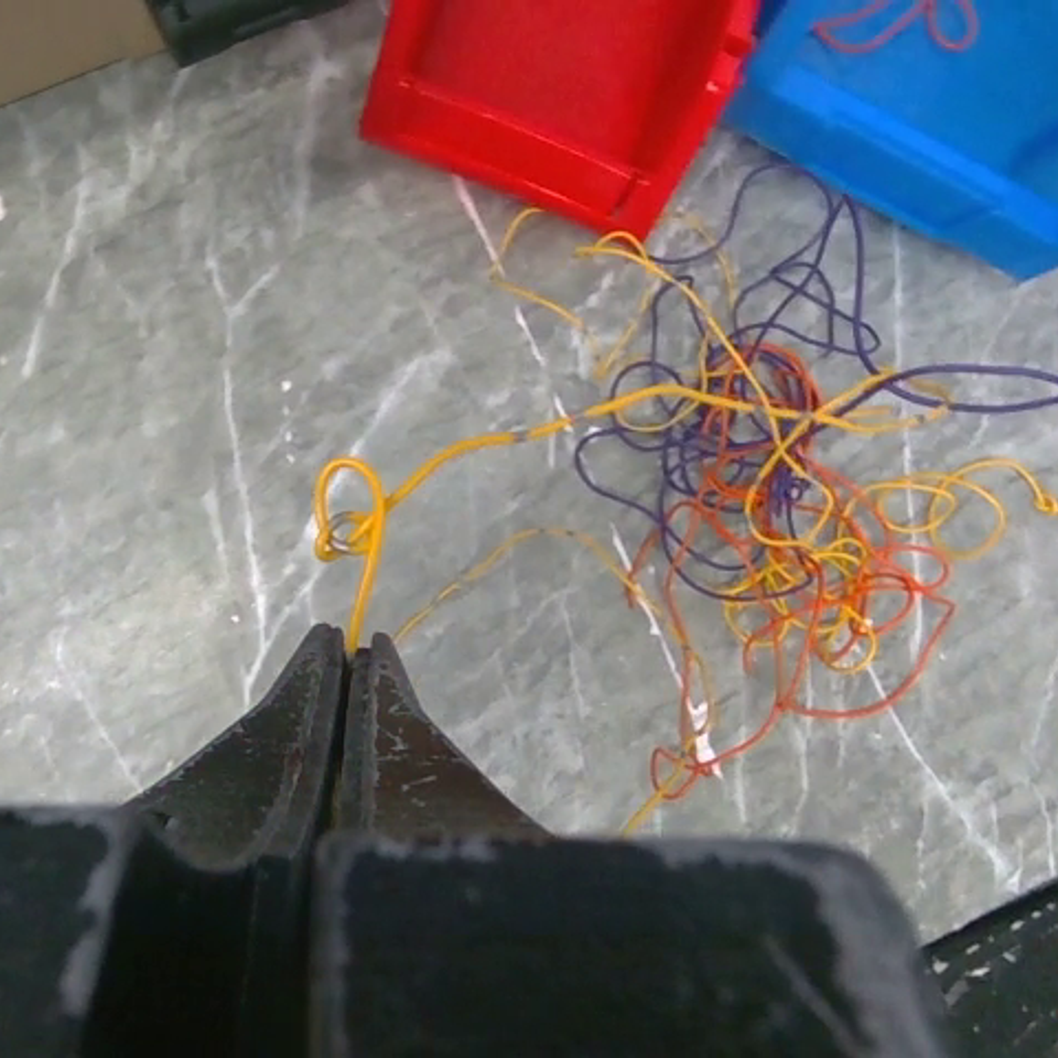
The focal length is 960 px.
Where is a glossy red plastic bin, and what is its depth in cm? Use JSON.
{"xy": [558, 98], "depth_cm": 40.0}
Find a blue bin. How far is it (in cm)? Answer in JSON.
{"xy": [1012, 142], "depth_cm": 41.8}
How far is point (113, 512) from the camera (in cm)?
37.6
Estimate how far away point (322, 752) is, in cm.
9.4
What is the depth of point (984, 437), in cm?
41.5
